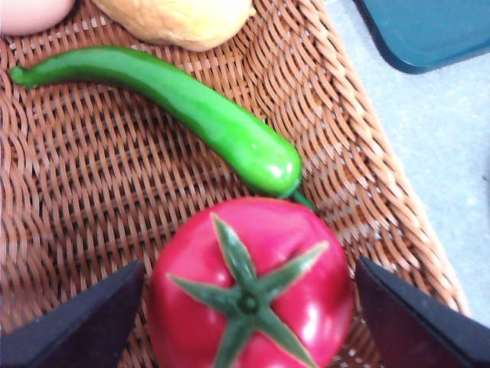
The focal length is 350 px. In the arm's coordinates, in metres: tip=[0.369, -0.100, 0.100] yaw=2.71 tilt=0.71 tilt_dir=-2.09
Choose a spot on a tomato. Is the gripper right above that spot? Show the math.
Tomato: pixel (249, 287)
Where the gripper would land: (253, 268)
Gap right in the image ≈ -0.001 m
Gap up in the image ≈ -0.007 m
Image right, in the arm's axes = (cos(yaw), sin(yaw)) = (cos(2.71), sin(2.71)) = (-0.908, 0.418)
Image up, in the arm's axes = (-sin(yaw), cos(yaw)) = (-0.418, -0.908)
Move = gap right × image right + gap up × image up = -0.001 × (-0.908, 0.418) + (-0.007) × (-0.418, -0.908) = (0.004, 0.006) m
Target = tip + move = (0.369, -0.100) + (0.004, 0.006) = (0.373, -0.094) m
Distance to move = √(0.004² + 0.006²) = 0.007 m
Lined up (within 0.02 m)? 0.007 < 0.02, so yes
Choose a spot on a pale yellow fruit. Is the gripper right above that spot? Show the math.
Pale yellow fruit: pixel (175, 19)
Where the gripper would land: (253, 268)
Gap right in the image ≈ -0.037 m
Gap up in the image ≈ 0.122 m
Image right, in the arm's axes = (cos(yaw), sin(yaw)) = (cos(2.71), sin(2.71)) = (-0.908, 0.418)
Image up, in the arm's axes = (-sin(yaw), cos(yaw)) = (-0.418, -0.908)
Move = gap right × image right + gap up × image up = -0.037 × (-0.908, 0.418) + 0.122 × (-0.418, -0.908) = (-0.017, -0.126) m
Target = tip + move = (0.369, -0.100) + (-0.017, -0.126) = (0.352, -0.226) m
Distance to move = √((-0.017)² + (-0.126)²) = 0.127 m
Lined up (within 0.02 m)? 0.127 ≥ 0.02, so no
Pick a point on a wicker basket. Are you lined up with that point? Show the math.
Wicker basket: pixel (93, 192)
Where the gripper would land: (253, 268)
Gap right in the image ≈ -0.082 m
Gap up in the image ≈ 0.046 m
Image right, in the arm's axes = (cos(yaw), sin(yaw)) = (cos(2.71), sin(2.71)) = (-0.908, 0.418)
Image up, in the arm's axes = (-sin(yaw), cos(yaw)) = (-0.418, -0.908)
Move = gap right × image right + gap up × image up = -0.082 × (-0.908, 0.418) + 0.046 × (-0.418, -0.908) = (0.055, -0.076) m
Target = tip + move = (0.369, -0.100) + (0.055, -0.076) = (0.424, -0.176) m
Distance to move = √(0.055² + (-0.076)²) = 0.094 m
Lined up (within 0.02 m)? 0.094 ≥ 0.02, so no
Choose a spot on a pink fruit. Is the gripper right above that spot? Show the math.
Pink fruit: pixel (31, 11)
Where the gripper would land: (253, 268)
Gap right in the image ≈ -0.112 m
Gap up in the image ≈ 0.131 m
Image right, in the arm's axes = (cos(yaw), sin(yaw)) = (cos(2.71), sin(2.71)) = (-0.908, 0.418)
Image up, in the arm's axes = (-sin(yaw), cos(yaw)) = (-0.418, -0.908)
Move = gap right × image right + gap up × image up = -0.112 × (-0.908, 0.418) + 0.131 × (-0.418, -0.908) = (0.047, -0.166) m
Target = tip + move = (0.369, -0.100) + (0.047, -0.166) = (0.416, -0.266) m
Distance to move = √(0.047² + (-0.166)²) = 0.173 m
Lined up (within 0.02 m)? 0.173 ≥ 0.02, so no
